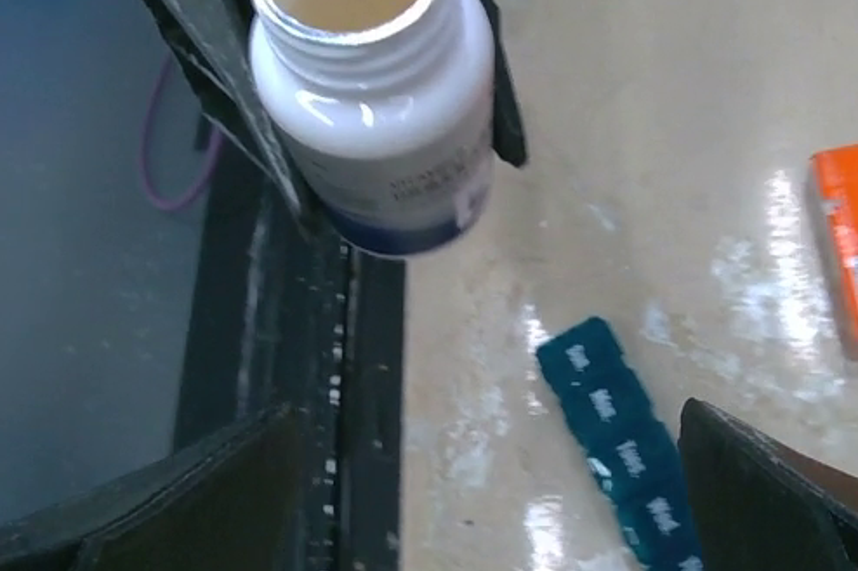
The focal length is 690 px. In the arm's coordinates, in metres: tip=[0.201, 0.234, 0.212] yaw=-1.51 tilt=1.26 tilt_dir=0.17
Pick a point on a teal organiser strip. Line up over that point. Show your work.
Teal organiser strip: at (631, 453)
Spot straight below the gripper: (612, 509)
Error right in the image ~ 0.011 m
Error up in the image ~ 0.024 m
Image right, in the arm's axes = (cos(yaw), sin(yaw)) = (cos(-1.51), sin(-1.51)) = (0.061, -0.998)
Image up, in the arm's axes = (-sin(yaw), cos(yaw)) = (0.998, 0.061)
Move = error right * image right + error up * image up = 0.011 * (0.061, -0.998) + 0.024 * (0.998, 0.061) = (0.025, -0.010) m
Target = tip + move = (0.201, 0.234) + (0.025, -0.010) = (0.226, 0.224) m
Length of the move = sqrt(0.025**2 + (-0.010)**2) = 0.027 m
Lined up before the move (within 0.02 m)? 0.027 >= 0.02, so no
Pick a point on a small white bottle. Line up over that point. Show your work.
Small white bottle: at (381, 106)
Spot straight below the gripper: (612, 509)
Error right in the image ~ -0.007 m
Error up in the image ~ 0.051 m
Image right, in the arm's axes = (cos(yaw), sin(yaw)) = (cos(-1.51), sin(-1.51)) = (0.061, -0.998)
Image up, in the arm's axes = (-sin(yaw), cos(yaw)) = (0.998, 0.061)
Move = error right * image right + error up * image up = -0.007 * (0.061, -0.998) + 0.051 * (0.998, 0.061) = (0.050, 0.010) m
Target = tip + move = (0.201, 0.234) + (0.050, 0.010) = (0.251, 0.244) m
Length of the move = sqrt(0.050**2 + 0.010**2) = 0.051 m
Lined up before the move (within 0.02 m)? 0.051 >= 0.02, so no
